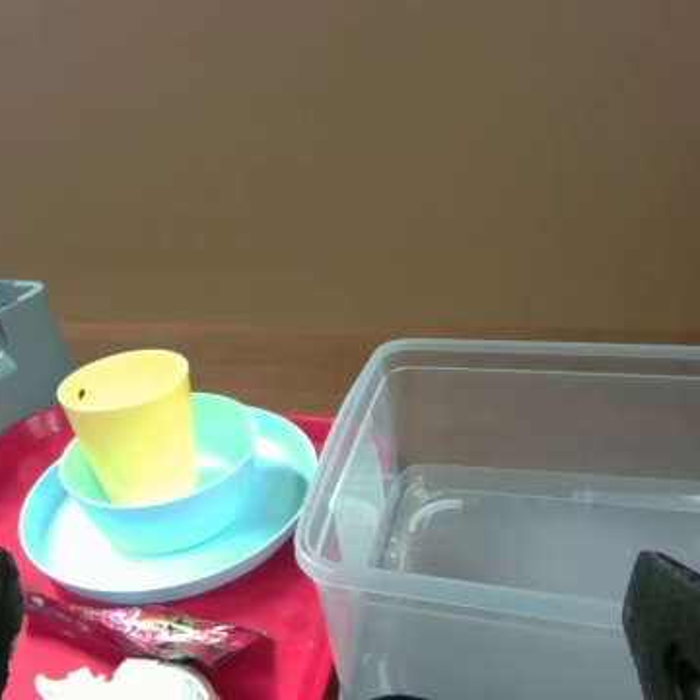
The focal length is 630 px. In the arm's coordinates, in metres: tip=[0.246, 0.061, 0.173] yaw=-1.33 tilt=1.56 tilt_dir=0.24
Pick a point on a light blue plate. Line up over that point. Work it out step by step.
Light blue plate: pixel (70, 553)
Spot straight below the gripper: below the picture
Error right in the picture ≈ -0.160 m
Error up in the picture ≈ 0.201 m
Picture right, in the arm's axes = (cos(yaw), sin(yaw)) = (cos(-1.33), sin(-1.33)) = (0.238, -0.971)
Picture up, in the arm's axes = (-sin(yaw), cos(yaw)) = (0.971, 0.238)
Move = error right × picture right + error up × picture up = -0.160 × (0.238, -0.971) + 0.201 × (0.971, 0.238) = (0.157, 0.203) m
New position = tip + move = (0.246, 0.061) + (0.157, 0.203) = (0.403, 0.264) m
Distance to move = √(0.157² + 0.203²) = 0.257 m
Lined up before moving (within 0.02 m)? 0.257 ≥ 0.02, so no
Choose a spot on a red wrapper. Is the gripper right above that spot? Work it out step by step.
Red wrapper: pixel (148, 630)
Spot straight below the gripper: below the picture
Error right in the picture ≈ -0.099 m
Error up in the picture ≈ 0.140 m
Picture right, in the arm's axes = (cos(yaw), sin(yaw)) = (cos(-1.33), sin(-1.33)) = (0.238, -0.971)
Picture up, in the arm's axes = (-sin(yaw), cos(yaw)) = (0.971, 0.238)
Move = error right × picture right + error up × picture up = -0.099 × (0.238, -0.971) + 0.140 × (0.971, 0.238) = (0.112, 0.129) m
New position = tip + move = (0.246, 0.061) + (0.112, 0.129) = (0.358, 0.190) m
Distance to move = √(0.112² + 0.129²) = 0.171 m
Lined up (within 0.02 m)? 0.171 ≥ 0.02, so no
